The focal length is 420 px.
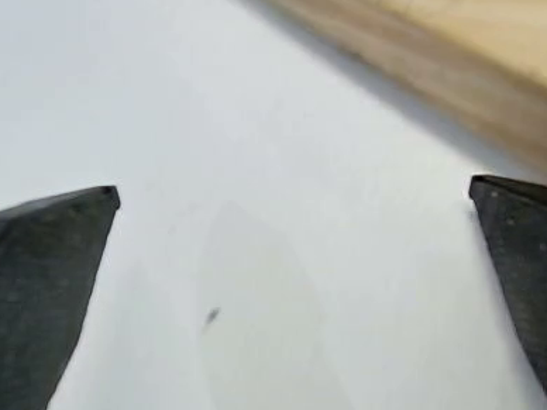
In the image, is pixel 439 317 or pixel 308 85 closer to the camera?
pixel 439 317

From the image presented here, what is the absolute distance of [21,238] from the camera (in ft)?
0.216

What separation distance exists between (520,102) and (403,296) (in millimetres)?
51

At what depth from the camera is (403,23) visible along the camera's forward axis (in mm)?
107

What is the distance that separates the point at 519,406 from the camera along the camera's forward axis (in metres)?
0.088

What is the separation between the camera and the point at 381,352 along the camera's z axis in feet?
0.330

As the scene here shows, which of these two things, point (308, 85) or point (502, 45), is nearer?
point (502, 45)

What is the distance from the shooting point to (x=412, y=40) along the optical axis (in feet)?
0.357

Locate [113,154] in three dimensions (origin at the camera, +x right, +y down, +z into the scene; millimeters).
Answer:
(-59, -19, 154)

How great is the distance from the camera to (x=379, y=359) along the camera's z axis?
3.94 inches

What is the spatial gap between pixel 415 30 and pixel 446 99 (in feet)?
0.070

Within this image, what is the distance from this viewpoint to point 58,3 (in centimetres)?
21.3

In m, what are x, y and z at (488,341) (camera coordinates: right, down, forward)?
(0.046, 0.029, 0.094)

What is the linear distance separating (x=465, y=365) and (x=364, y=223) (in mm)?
40

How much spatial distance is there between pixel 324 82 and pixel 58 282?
100 mm

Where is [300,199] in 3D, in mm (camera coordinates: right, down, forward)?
(8, -2, 124)

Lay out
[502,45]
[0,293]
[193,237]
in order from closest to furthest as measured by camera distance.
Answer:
1. [0,293]
2. [502,45]
3. [193,237]

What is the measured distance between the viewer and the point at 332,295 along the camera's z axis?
11.0cm

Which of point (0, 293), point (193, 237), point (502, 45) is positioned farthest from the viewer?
point (193, 237)

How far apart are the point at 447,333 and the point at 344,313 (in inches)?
0.91

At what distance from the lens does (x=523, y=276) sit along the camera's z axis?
0.261 ft

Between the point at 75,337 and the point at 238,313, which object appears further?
the point at 238,313

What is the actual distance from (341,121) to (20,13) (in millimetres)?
195
